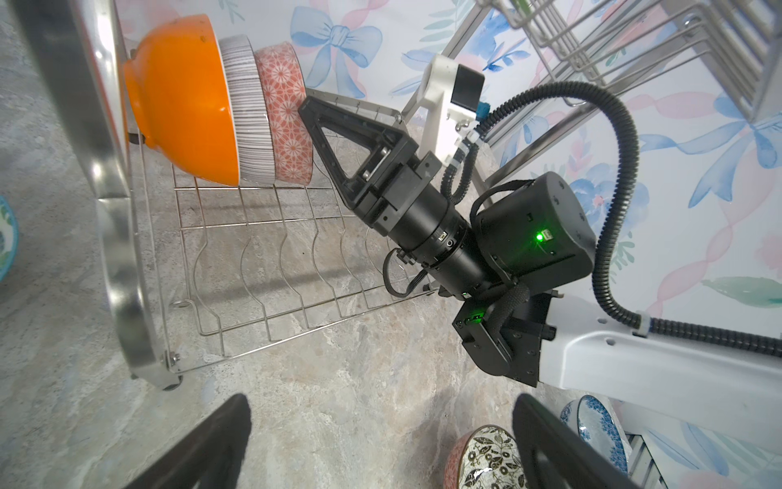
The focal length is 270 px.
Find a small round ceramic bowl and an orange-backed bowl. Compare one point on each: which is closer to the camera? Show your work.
Small round ceramic bowl: at (587, 423), depth ≈ 45.0 cm
Orange-backed bowl: at (175, 78), depth ≈ 17.8 cm
Compare the depths: 17.8 < 45.0
Answer: orange-backed bowl
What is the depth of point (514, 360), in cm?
23.6
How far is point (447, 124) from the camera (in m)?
0.222
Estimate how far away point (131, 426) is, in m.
0.203
